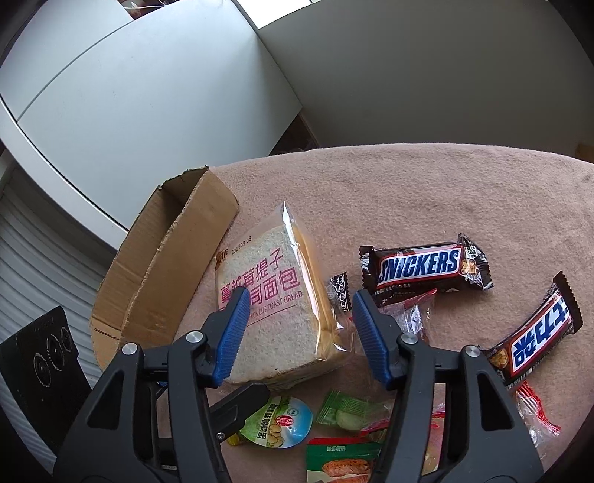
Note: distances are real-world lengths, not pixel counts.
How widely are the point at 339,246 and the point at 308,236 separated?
0.105 feet

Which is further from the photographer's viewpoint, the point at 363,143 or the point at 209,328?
the point at 363,143

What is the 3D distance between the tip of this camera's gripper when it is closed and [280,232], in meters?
0.043

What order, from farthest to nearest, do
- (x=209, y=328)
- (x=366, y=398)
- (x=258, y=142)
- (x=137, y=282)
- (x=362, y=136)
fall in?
(x=362, y=136) > (x=258, y=142) > (x=137, y=282) > (x=366, y=398) > (x=209, y=328)

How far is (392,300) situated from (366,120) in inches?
26.15

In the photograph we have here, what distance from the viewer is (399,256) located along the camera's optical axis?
0.128 meters

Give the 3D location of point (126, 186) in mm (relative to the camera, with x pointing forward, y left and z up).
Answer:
(316, 305, 85)

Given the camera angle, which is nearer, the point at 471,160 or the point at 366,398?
the point at 366,398

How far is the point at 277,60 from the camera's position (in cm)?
54.9

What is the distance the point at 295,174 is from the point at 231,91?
390 mm

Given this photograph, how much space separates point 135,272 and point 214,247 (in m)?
0.178

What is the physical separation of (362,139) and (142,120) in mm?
651

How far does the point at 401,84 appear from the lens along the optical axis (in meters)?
0.473

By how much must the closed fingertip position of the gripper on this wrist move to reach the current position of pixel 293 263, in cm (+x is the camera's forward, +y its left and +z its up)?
(0.0, 0.4, 2.0)

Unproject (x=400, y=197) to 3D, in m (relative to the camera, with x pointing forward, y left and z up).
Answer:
(0.171, -0.083, 0.030)

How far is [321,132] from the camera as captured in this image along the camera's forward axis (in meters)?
0.757

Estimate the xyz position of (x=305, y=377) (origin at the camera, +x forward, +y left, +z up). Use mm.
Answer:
(115, -4, -84)

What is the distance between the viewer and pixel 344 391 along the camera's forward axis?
11.4cm

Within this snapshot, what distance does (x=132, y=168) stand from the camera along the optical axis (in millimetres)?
320

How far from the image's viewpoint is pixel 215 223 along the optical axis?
0.783ft

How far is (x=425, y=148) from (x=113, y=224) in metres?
0.460

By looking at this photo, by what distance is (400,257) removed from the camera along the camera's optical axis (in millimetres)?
127

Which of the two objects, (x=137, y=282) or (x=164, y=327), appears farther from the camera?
(x=137, y=282)

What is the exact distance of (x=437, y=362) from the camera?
6.3cm

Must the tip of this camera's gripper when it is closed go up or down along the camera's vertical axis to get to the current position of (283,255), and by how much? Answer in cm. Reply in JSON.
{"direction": "up", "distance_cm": 2.4}

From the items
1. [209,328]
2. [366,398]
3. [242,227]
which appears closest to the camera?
[209,328]

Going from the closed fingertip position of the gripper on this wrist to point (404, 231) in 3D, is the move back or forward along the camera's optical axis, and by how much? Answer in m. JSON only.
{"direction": "forward", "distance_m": 0.025}
